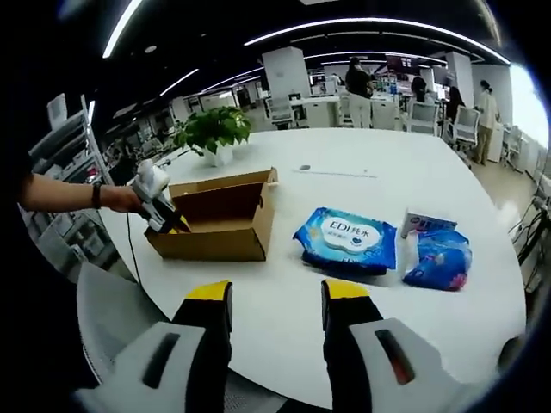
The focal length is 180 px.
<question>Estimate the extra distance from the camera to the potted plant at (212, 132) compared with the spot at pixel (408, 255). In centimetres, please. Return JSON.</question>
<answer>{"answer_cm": 49.3}</answer>
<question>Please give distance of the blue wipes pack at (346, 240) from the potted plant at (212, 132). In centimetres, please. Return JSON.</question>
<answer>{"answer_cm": 70.2}</answer>
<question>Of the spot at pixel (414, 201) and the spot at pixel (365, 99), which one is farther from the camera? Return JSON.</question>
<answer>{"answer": "spot at pixel (365, 99)"}</answer>
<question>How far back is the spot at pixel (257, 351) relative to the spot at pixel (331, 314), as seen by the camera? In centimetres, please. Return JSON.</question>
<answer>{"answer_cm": 12.7}</answer>
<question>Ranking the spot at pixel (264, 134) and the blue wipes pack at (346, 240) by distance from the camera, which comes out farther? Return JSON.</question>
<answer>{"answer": "spot at pixel (264, 134)"}</answer>
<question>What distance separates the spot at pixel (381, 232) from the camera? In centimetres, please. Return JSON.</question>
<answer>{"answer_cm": 28.2}</answer>
